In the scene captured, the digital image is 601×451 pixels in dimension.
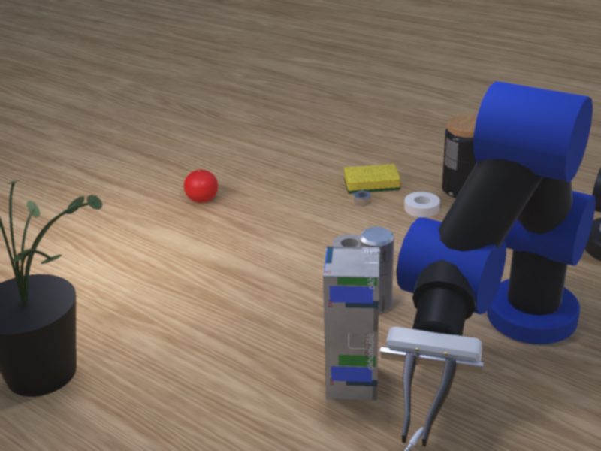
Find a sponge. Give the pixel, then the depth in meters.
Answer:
(372, 178), 1.620 meters

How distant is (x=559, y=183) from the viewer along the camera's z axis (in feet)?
3.348

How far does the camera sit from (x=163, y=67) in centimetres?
232.7

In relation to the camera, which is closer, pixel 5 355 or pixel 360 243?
pixel 5 355

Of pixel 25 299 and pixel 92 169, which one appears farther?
pixel 92 169

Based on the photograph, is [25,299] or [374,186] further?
[374,186]

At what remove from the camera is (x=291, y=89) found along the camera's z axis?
213.7 centimetres

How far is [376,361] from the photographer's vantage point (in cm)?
107.1

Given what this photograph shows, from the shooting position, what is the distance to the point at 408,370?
0.940 metres

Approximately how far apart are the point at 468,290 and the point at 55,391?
0.598 metres

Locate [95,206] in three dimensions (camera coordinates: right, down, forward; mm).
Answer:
(-275, -26, 1073)

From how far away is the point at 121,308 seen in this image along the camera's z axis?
1.312 meters

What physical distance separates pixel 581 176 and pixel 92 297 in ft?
3.288

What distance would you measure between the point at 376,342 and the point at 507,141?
0.309m

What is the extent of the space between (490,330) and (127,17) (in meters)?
1.998

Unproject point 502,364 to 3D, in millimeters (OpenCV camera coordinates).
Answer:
(292, 201, 1161)

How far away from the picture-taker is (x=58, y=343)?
1102 millimetres

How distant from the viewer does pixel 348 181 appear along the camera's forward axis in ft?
5.298
